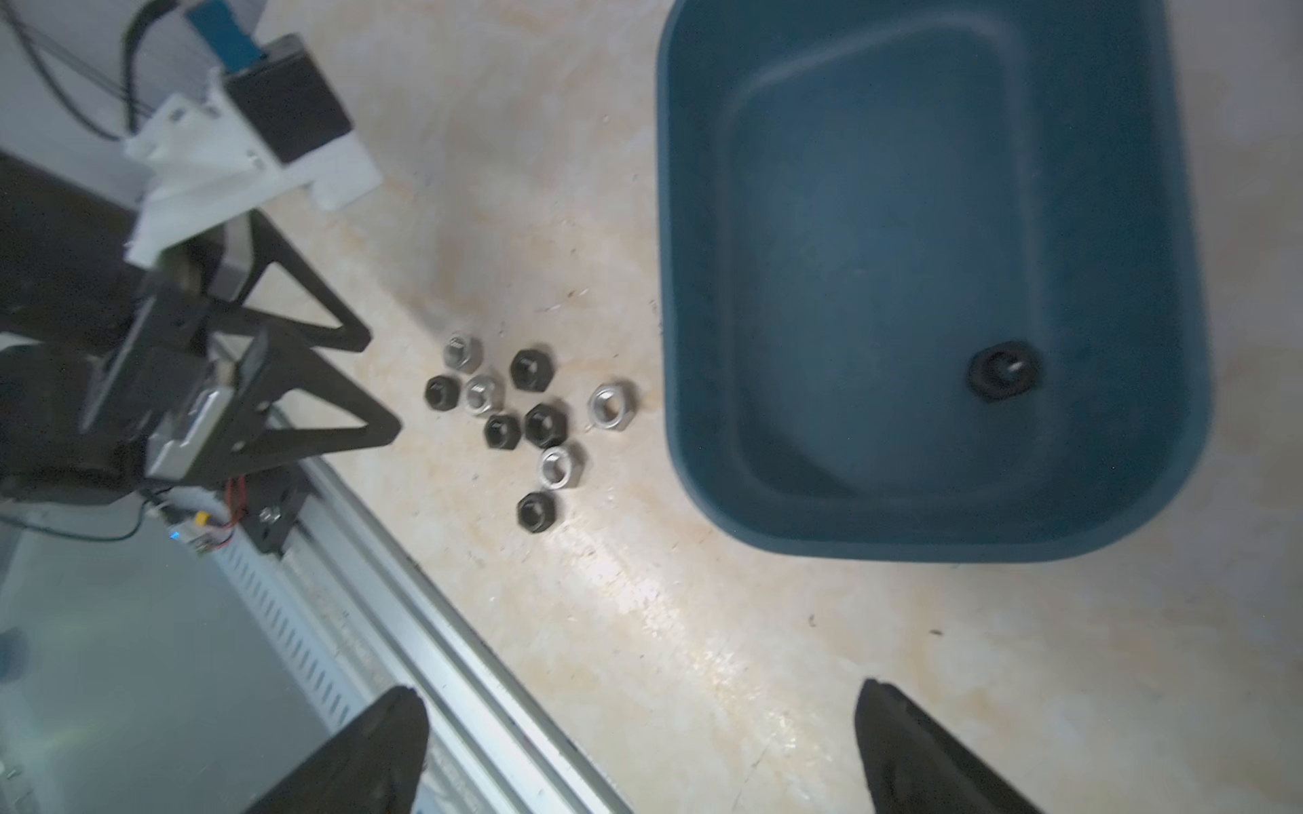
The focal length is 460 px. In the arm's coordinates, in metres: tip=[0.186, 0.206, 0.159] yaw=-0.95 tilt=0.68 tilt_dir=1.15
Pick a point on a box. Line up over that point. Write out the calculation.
Box: at (917, 211)
Going straight down, the gripper lands at: (756, 572)
Gap right in the picture ≈ 0.079 m
Gap up in the picture ≈ 0.161 m
Picture right, in the arm's axes = (cos(yaw), sin(yaw)) = (cos(-0.95), sin(-0.95)) = (0.582, -0.813)
Picture up, in the arm's axes = (-sin(yaw), cos(yaw)) = (0.813, 0.582)
Move = gap right × picture right + gap up × picture up = 0.079 × (0.582, -0.813) + 0.161 × (0.813, 0.582) = (0.177, 0.029) m
Target = tip + move = (0.186, 0.206) + (0.177, 0.029) = (0.363, 0.235) m
Distance to move = √(0.177² + 0.029²) = 0.179 m
Lined up to begin with (within 0.02 m)? 0.179 ≥ 0.02, so no
